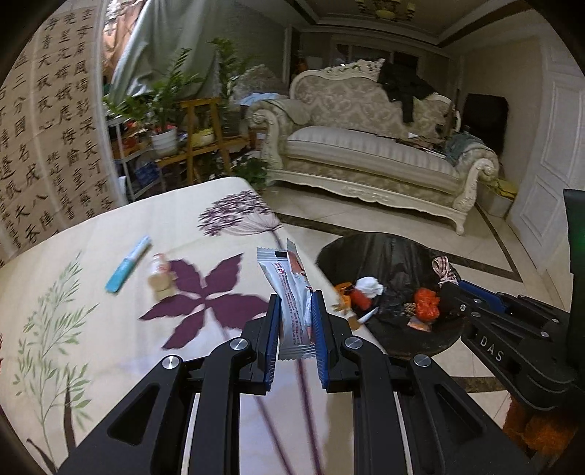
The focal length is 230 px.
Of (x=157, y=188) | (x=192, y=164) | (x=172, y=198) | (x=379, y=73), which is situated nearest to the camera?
(x=172, y=198)

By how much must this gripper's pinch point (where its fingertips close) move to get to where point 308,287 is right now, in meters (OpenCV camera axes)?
(0.008, -0.011, -0.005)

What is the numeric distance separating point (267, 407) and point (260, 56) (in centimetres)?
434.0

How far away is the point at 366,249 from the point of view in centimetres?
43.0

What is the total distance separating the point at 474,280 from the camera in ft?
3.447

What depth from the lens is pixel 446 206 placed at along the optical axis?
1.354 meters

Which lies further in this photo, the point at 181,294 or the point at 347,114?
the point at 347,114

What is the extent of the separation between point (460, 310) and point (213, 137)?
1303 millimetres

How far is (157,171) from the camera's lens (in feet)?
3.985

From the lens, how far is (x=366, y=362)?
0.216 feet

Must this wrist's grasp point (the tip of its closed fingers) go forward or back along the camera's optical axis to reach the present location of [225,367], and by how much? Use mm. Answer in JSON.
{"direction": "back", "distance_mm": 68}

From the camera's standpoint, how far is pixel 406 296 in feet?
1.243

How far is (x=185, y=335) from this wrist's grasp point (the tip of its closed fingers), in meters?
0.113

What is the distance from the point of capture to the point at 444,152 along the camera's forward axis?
133.7cm

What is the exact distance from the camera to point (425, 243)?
1310mm

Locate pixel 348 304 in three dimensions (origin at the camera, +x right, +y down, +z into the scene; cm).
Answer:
(9.3, 10.3, 37.5)

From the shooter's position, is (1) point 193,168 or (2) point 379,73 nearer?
(1) point 193,168

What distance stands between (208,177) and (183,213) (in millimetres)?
1099

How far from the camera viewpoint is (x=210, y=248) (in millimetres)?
258

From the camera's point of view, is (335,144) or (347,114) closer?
(335,144)

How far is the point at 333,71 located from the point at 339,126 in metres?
0.647

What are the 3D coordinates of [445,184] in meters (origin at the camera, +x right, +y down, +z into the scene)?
(1.024, -0.415, 1.237)

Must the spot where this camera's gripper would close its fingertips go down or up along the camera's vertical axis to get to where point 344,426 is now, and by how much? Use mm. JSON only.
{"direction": "down", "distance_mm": 95}

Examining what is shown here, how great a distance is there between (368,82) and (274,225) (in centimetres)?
205.0

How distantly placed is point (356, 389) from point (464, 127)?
155.32 inches

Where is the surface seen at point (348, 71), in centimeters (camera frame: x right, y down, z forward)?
(51.2, -167.0, 162.0)

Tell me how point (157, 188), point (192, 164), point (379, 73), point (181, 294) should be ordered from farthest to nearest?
point (379, 73)
point (157, 188)
point (192, 164)
point (181, 294)
